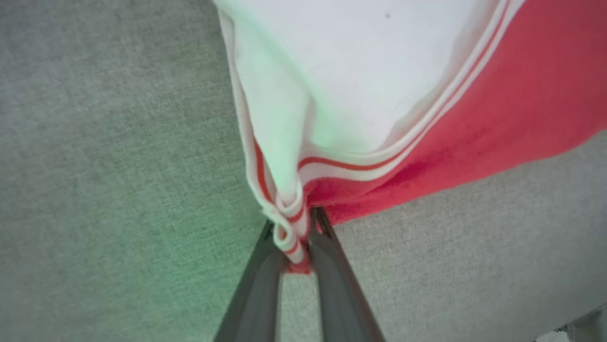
**the camera and the spot at pixel [522, 224] more than 20 cm apart? (yes/no)**
no

**the camera and the spot at pixel [208, 176] more than 4.6 cm apart? (yes/no)**
yes

**the camera and the spot at pixel [375, 246] more than 5 cm apart? (yes/no)**
yes

**the camera and the spot at pixel [133, 275] more than 8 cm apart? (yes/no)**
yes

**the camera and the spot at pixel [173, 246] more than 5 cm apart? (yes/no)**
yes

**the camera and the spot at pixel [114, 42] more than 6 cm apart? (yes/no)**
yes

**How far into the scene is the spot at pixel [98, 311], counting from the camera (cm)?**
10.4 cm

**How far would I have to move to get from the spot at pixel [98, 311] to the spot at pixel [522, 224] in a straight line (cm)?**
23.2 cm

